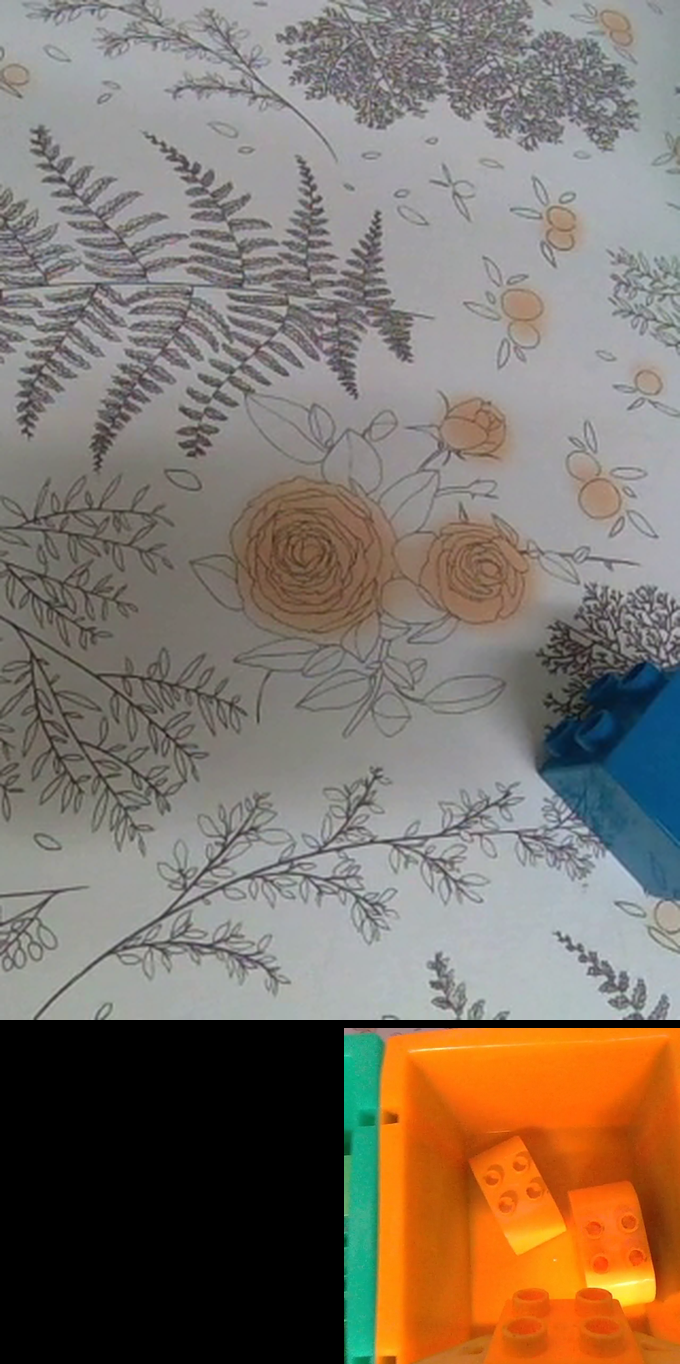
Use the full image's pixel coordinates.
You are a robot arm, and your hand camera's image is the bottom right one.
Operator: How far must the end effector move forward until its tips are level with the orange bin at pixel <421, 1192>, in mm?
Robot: 54 mm
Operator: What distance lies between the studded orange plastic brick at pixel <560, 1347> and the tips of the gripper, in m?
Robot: 0.027 m
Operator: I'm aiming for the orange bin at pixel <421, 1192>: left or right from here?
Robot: left
